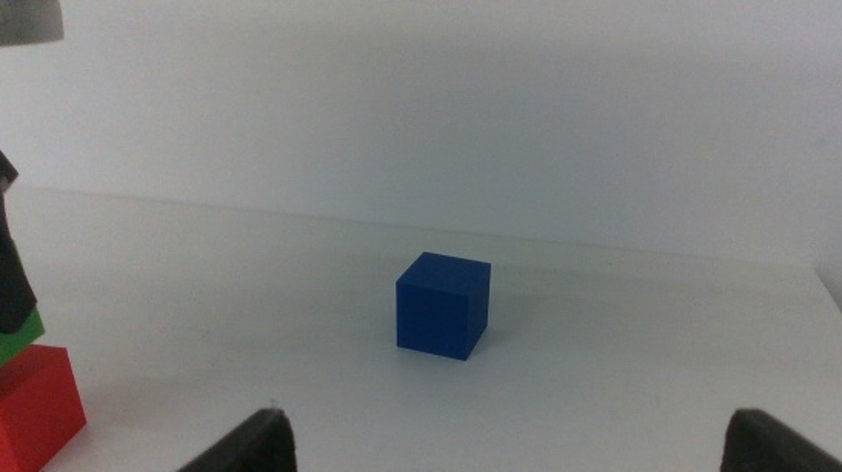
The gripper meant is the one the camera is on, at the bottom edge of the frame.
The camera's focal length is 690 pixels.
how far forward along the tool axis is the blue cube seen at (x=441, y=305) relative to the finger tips 31.4 cm
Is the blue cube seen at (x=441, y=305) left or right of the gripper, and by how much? Left by 2.6 cm
